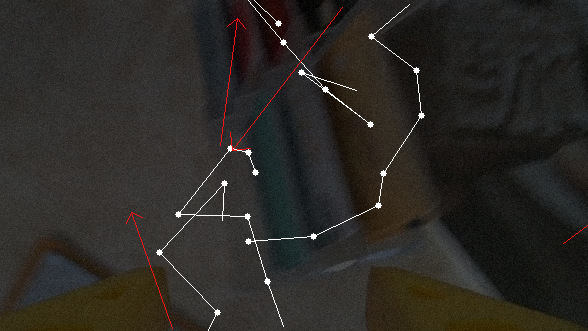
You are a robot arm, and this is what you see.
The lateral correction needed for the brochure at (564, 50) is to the right.
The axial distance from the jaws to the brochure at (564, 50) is 6.5 inches.
